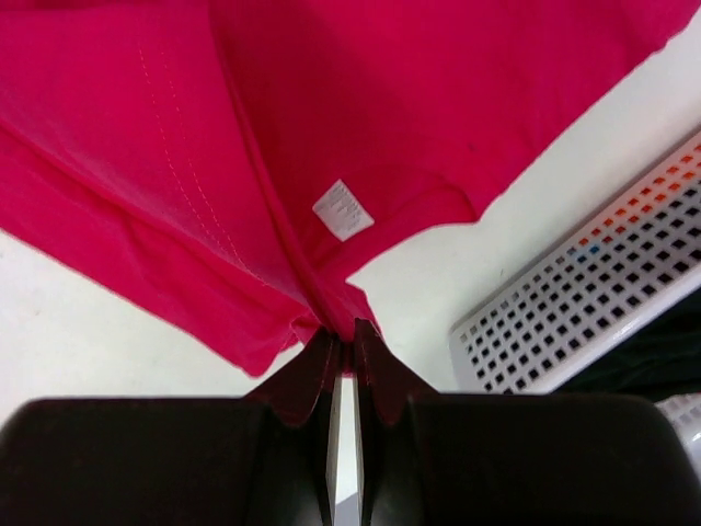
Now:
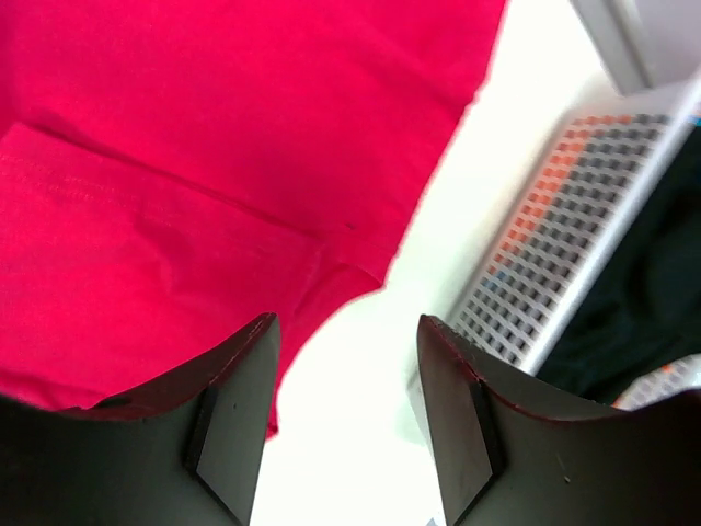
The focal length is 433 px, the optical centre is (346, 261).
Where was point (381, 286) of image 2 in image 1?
[476, 220]
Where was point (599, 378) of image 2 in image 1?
[640, 380]
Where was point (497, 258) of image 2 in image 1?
[595, 231]
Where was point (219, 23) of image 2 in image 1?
out of view
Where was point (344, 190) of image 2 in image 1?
[484, 106]
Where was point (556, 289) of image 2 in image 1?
[665, 280]
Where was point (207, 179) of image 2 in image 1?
[360, 44]
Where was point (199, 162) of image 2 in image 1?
[360, 22]
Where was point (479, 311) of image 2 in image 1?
[557, 277]
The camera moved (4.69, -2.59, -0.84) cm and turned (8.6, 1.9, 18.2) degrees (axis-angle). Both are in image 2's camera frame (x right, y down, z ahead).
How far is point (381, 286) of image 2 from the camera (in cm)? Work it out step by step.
In image 1: (476, 220)
Lens distortion: small
With the camera's turn undone = (476, 220) rotated by (-8.6, -1.9, -18.2) degrees = (451, 249)
Disparity in x = 451 - 381 = 70 px
Pixels from centre = 451 - 346 = 105 px
Depth = (focal length * move right - pixels from centre * move ahead) / disparity = (433 * 4.69 - 105 * (-0.84)) / 70 = (2030.77 - (-88.2)) / 70 = 2118.97 / 70 = 30.3 cm
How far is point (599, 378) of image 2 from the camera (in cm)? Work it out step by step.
In image 1: (640, 380)
Lens distortion: small
With the camera's turn undone = (640, 380) rotated by (-8.6, -1.9, -18.2) degrees = (663, 349)
Disparity in x = 663 - 599 = 64 px
Pixels from centre = 663 - 346 = 317 px
Depth = (focal length * move right - pixels from centre * move ahead) / disparity = (433 * 4.69 - 317 * (-0.84)) / 64 = (2030.77 - (-266.28)) / 64 = 2297.05 / 64 = 35.9 cm
